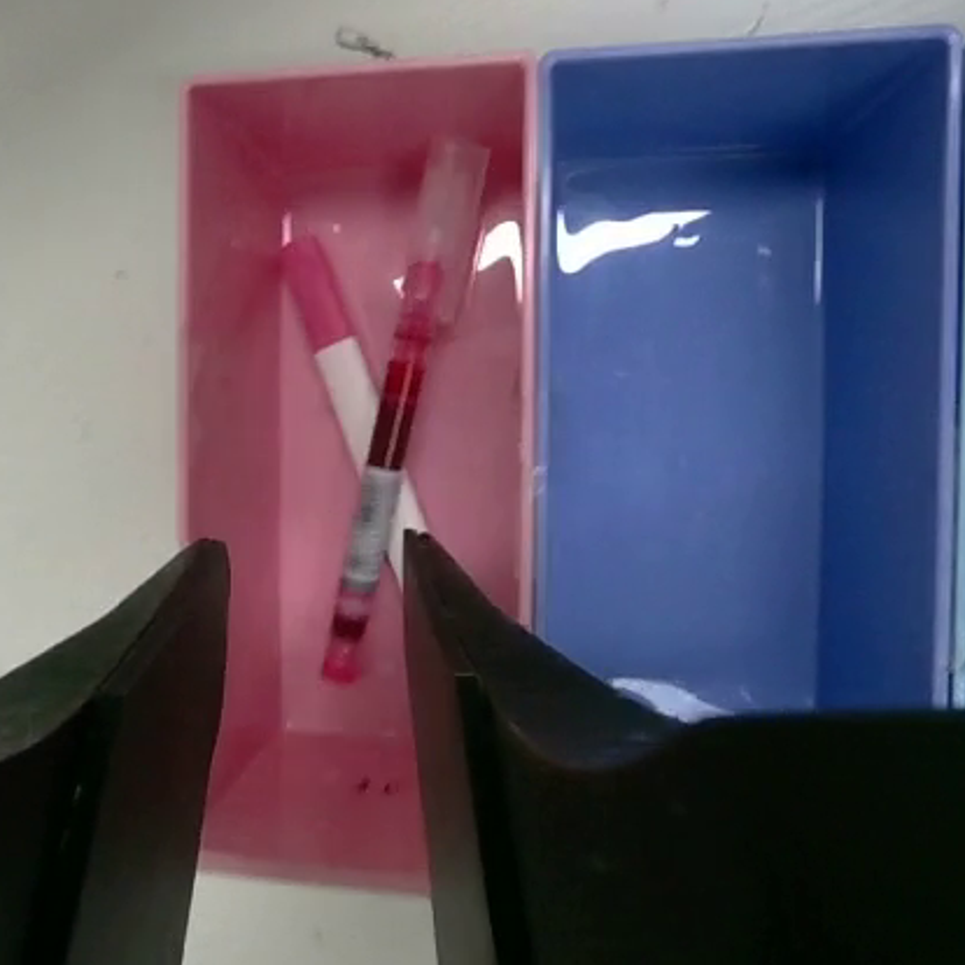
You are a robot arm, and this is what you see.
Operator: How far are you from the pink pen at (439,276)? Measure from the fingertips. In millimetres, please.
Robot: approx. 116 millimetres
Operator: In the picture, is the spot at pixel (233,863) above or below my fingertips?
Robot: below
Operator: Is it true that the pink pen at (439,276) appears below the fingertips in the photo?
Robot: no
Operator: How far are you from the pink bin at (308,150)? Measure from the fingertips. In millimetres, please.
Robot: approx. 115 millimetres
